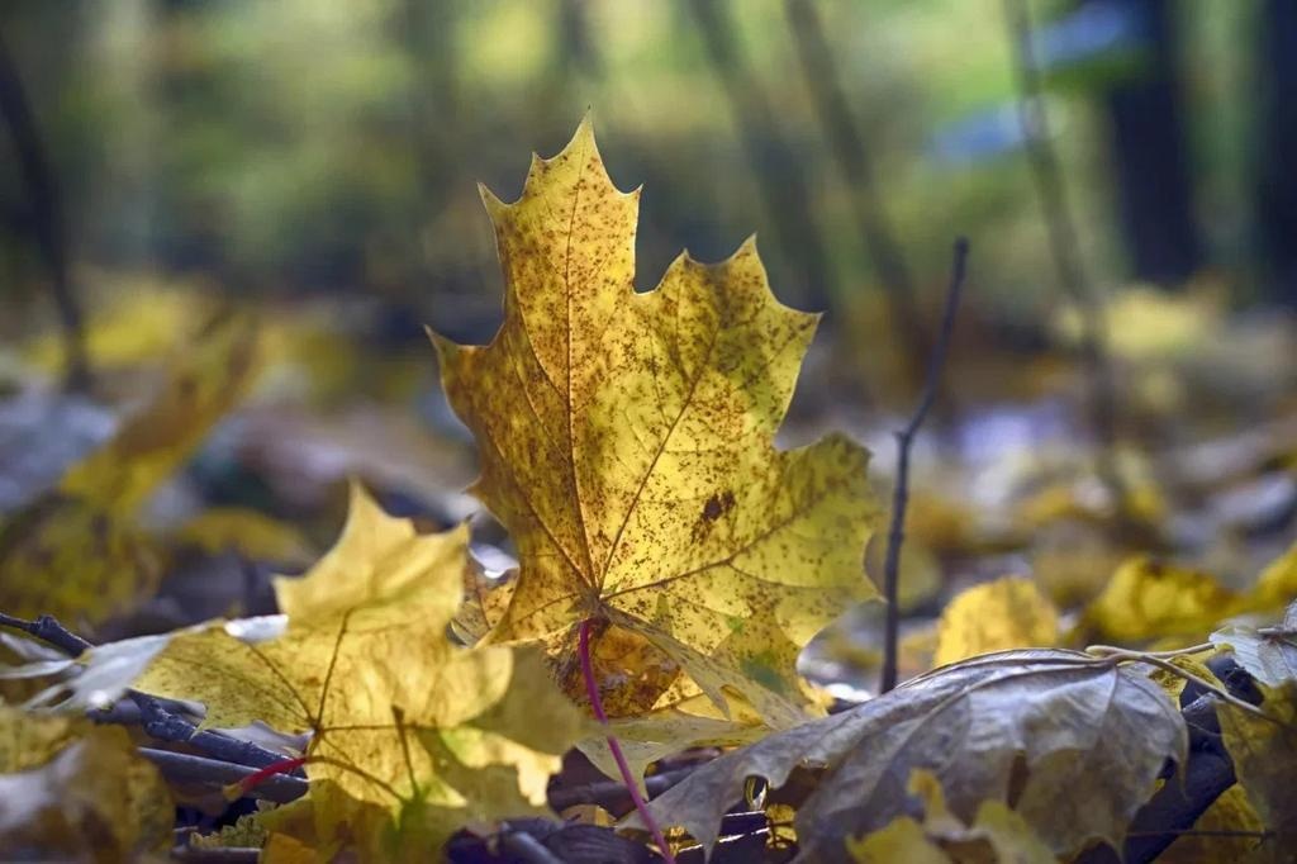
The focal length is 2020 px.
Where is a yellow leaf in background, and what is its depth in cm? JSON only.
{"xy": [652, 437], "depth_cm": 42.6}
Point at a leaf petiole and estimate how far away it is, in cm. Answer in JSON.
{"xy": [616, 744], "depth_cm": 39.3}
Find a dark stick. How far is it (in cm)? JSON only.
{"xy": [902, 464], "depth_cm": 52.4}
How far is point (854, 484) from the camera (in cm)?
41.5
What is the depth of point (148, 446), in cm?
70.9
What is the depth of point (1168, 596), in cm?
53.5
